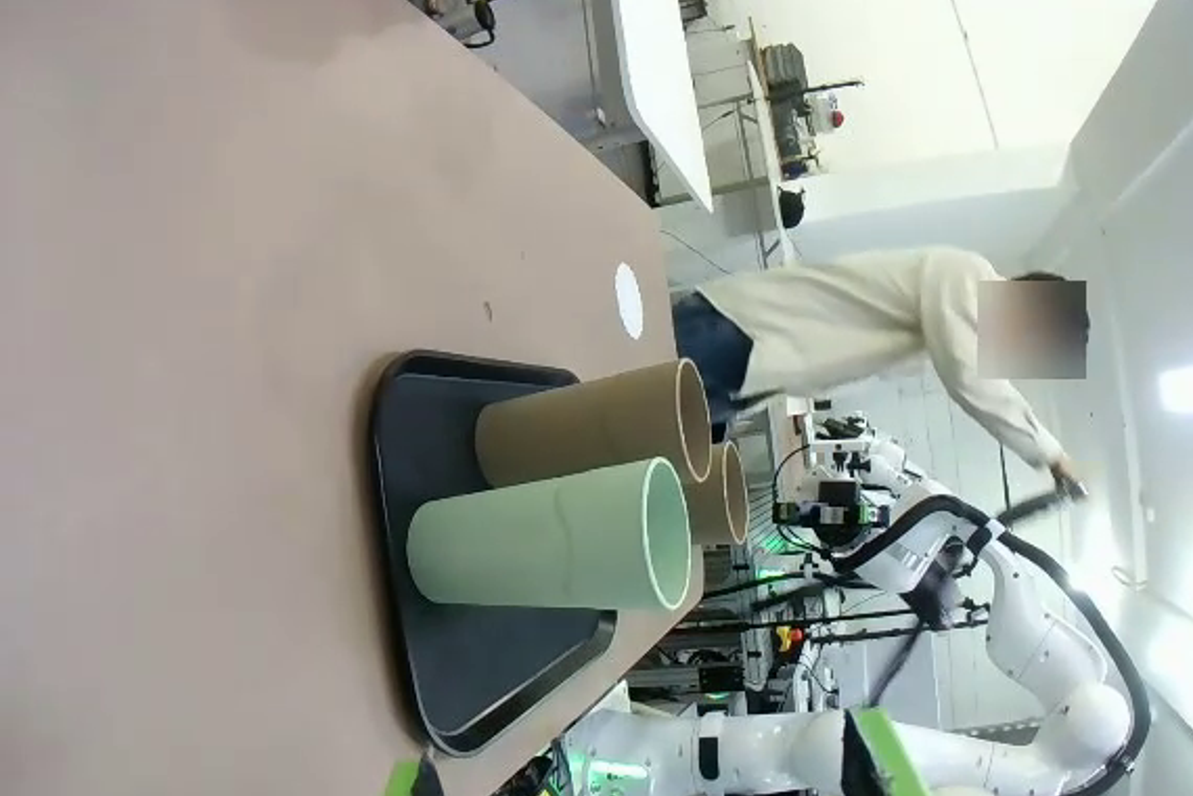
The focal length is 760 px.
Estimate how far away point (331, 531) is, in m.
0.382
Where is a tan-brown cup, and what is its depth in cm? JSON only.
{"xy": [624, 417], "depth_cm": 48.6}
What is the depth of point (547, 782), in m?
0.841
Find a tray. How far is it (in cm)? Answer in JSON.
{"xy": [476, 665], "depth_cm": 51.5}
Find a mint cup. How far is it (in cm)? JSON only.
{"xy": [589, 539], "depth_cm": 38.8}
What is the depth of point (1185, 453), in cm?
291.9
